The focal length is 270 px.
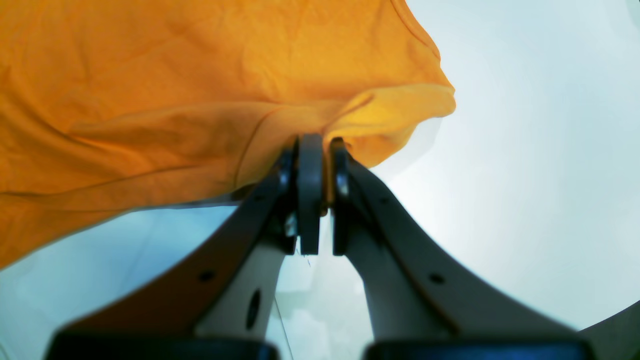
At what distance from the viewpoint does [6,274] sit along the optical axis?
23.3 cm

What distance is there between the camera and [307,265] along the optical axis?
0.733ft

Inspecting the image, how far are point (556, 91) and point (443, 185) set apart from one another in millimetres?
111

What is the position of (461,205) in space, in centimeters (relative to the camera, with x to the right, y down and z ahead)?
(11.0, 2.0, 21.5)

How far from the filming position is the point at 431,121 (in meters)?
0.214

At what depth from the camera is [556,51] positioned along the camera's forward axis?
0.206 meters

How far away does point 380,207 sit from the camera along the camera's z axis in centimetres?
7.9

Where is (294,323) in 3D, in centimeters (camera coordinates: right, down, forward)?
(-2.1, 11.9, 22.7)

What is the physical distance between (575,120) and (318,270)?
231 mm

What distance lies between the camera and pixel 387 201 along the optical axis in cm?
8.3

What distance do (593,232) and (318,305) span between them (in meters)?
0.224

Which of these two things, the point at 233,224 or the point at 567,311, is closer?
the point at 233,224

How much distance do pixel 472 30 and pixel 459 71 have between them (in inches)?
1.27

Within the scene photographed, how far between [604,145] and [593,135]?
0.011 metres

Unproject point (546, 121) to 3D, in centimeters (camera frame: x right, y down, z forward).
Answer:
(17.3, -4.5, 20.9)

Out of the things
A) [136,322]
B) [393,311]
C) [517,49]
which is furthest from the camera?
[517,49]

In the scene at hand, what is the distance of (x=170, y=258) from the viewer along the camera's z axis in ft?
0.741

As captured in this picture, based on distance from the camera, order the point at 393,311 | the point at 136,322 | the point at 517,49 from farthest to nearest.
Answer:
the point at 517,49, the point at 393,311, the point at 136,322

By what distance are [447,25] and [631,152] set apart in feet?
0.565

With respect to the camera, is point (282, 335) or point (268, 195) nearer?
point (268, 195)

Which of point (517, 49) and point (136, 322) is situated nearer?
point (136, 322)

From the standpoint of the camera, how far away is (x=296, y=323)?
22.7 centimetres

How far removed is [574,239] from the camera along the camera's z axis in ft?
0.694
